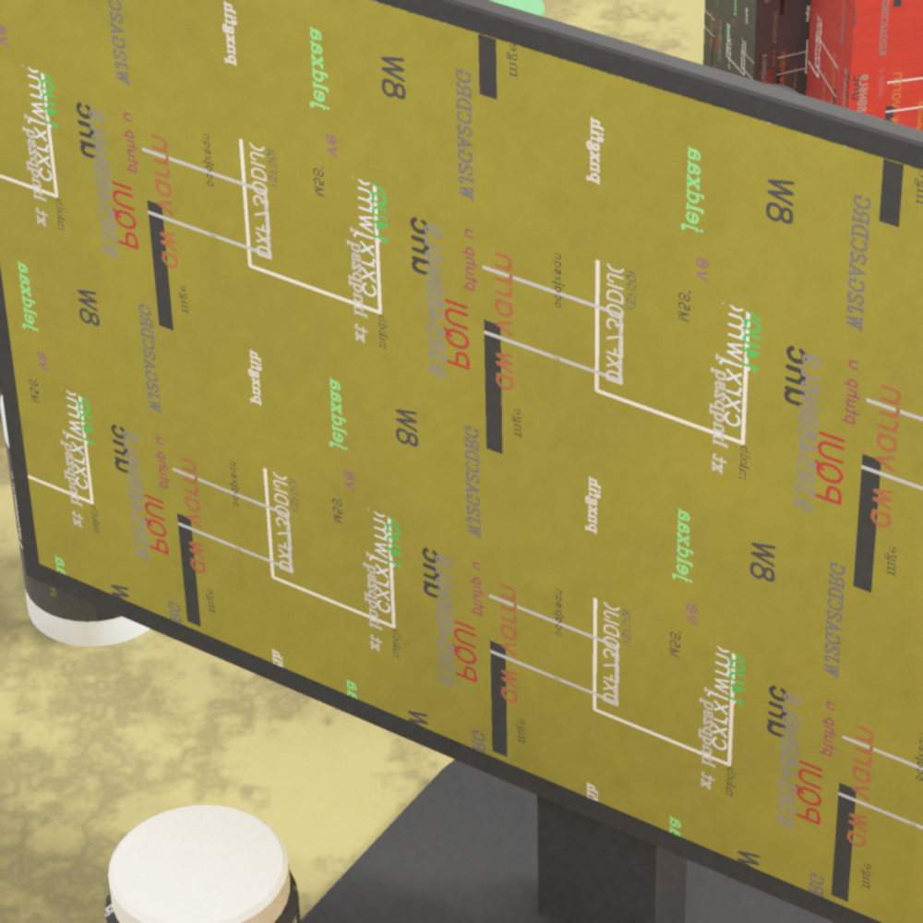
How far off is the spot at column 731, row 586 from whoever took this picture?
A: 235 cm
B: 113 cm
B: 113 cm
How much distance separates the camera from the spot at column 292, row 847?
A: 136 cm
B: 78 cm
A: 136 cm
What is the depth separation between the spot at column 723, row 344 and the spot at column 344, row 686, the farther of the two?
A: 10 cm
B: 21 cm
C: 2 cm
D: 5 cm
B: 21 cm
